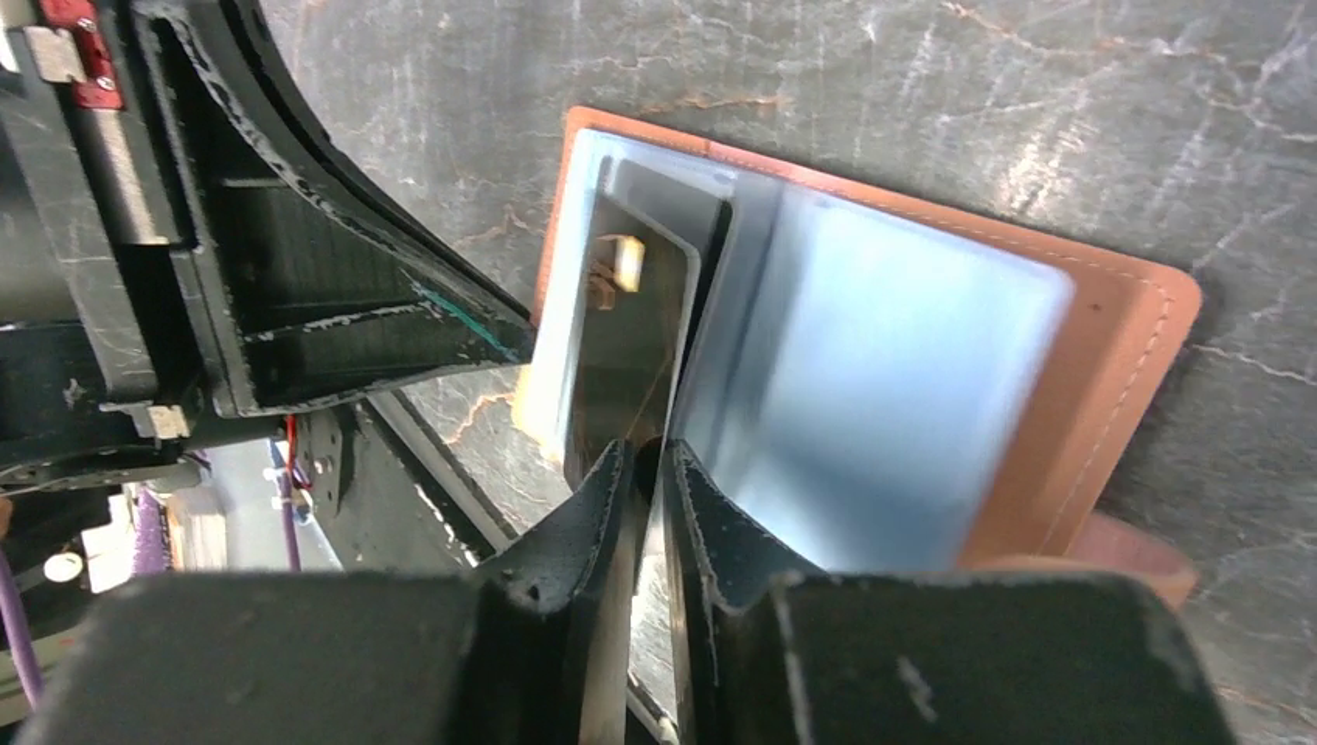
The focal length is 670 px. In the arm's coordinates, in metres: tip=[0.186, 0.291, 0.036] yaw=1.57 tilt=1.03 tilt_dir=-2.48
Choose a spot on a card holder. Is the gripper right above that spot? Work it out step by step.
Card holder: pixel (1136, 303)
Spot straight below the gripper: (733, 431)
Offset right in the image: about 0.083 m
Offset up in the image: about 0.034 m
Image right, in the arm's axes = (cos(yaw), sin(yaw)) = (cos(1.57), sin(1.57)) = (0.001, 1.000)
Image up, in the arm's axes = (-sin(yaw), cos(yaw)) = (-1.000, 0.001)
Move = offset right * image right + offset up * image up = 0.083 * (0.001, 1.000) + 0.034 * (-1.000, 0.001) = (-0.034, 0.083) m
Goal = tip + move = (0.186, 0.291) + (-0.034, 0.083) = (0.152, 0.374) m
Length of the move = sqrt((-0.034)^2 + 0.083^2) = 0.090 m
Lined up (within 0.02 m)? 0.090 >= 0.02, so no
